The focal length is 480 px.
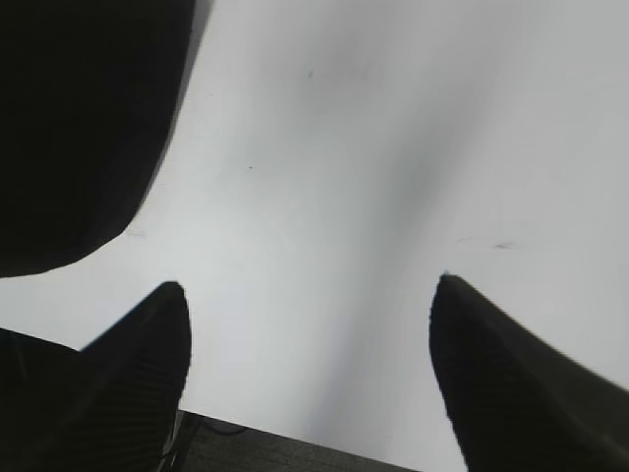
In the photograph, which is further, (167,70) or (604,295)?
(604,295)

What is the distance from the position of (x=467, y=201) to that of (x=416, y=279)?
6.7 centimetres

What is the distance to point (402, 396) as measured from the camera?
1.247ft

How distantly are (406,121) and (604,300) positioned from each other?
0.205m

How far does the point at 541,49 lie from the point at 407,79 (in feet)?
0.277

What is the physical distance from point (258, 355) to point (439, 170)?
18.8 centimetres

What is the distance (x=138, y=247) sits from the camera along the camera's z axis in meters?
0.331

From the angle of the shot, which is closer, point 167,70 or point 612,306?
point 167,70

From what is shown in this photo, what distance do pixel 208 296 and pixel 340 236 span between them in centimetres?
10.3

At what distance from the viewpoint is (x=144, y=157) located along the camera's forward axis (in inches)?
11.56

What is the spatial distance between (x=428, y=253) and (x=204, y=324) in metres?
0.169

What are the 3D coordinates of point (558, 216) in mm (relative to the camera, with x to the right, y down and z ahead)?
(169, -1, 339)

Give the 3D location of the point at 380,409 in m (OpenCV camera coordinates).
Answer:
(0.050, 0.151, 0.383)

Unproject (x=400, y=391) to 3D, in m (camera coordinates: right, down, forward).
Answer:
(0.065, 0.135, 0.379)

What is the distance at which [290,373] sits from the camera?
1.208 feet

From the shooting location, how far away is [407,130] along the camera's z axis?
0.315m

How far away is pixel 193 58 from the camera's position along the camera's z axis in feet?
0.965

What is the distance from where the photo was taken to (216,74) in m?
0.298

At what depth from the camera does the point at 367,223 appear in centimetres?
33.4

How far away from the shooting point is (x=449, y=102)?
31.1 cm
